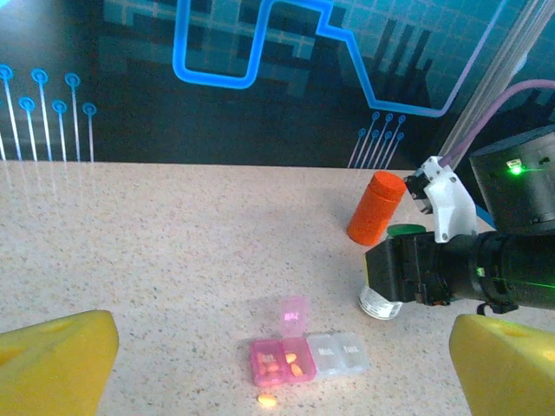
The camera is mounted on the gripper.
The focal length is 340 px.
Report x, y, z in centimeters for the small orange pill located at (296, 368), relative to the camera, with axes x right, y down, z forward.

(1.7, 14.7, 30.7)

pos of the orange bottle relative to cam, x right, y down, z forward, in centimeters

(15.1, -2.1, 47.4)

